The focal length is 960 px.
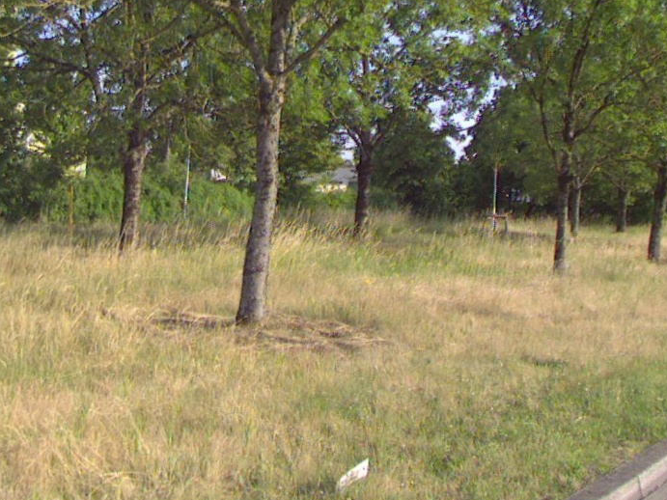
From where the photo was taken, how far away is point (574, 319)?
46.0 feet

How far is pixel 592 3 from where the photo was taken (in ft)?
71.0

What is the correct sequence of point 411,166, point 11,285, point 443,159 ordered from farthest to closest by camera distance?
point 411,166 > point 443,159 > point 11,285

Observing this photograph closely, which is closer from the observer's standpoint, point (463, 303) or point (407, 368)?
point (407, 368)

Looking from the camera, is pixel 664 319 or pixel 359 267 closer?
pixel 664 319

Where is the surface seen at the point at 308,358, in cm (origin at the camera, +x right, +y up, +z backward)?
(-28, -103, -962)

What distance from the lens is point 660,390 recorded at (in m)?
8.05

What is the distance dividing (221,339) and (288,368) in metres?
0.69

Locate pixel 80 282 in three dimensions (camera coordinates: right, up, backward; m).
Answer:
(-3.62, -0.46, -13.37)

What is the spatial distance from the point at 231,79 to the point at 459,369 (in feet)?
37.4

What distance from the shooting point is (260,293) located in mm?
14202

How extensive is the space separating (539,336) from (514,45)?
492 inches

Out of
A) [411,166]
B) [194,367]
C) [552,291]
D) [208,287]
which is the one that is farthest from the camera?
[411,166]

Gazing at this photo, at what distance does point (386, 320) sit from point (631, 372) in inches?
173

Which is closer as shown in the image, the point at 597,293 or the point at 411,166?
the point at 597,293

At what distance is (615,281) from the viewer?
19824 mm

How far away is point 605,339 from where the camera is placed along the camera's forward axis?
11133mm

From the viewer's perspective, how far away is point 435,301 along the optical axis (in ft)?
46.6

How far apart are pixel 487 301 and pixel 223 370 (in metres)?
7.47

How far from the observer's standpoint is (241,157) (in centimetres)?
4510

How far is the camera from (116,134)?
18764 millimetres

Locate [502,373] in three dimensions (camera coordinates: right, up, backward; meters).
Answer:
(1.39, -1.01, -8.64)

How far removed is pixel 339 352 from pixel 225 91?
1000cm
